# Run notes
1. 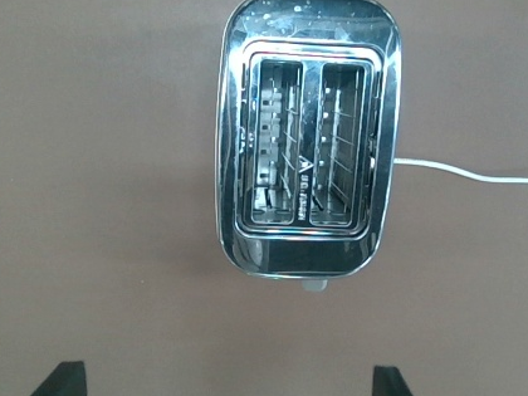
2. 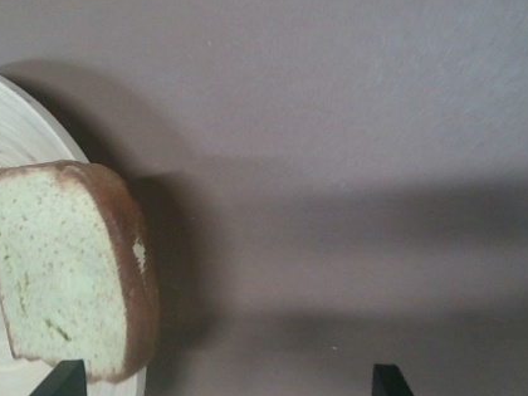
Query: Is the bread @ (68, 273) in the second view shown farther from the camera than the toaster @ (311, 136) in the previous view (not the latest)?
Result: nope
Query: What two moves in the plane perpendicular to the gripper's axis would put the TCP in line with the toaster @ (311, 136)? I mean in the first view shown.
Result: 2.1 in right, 3.3 in up
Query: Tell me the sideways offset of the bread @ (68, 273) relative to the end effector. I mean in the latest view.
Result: 3.3 in left
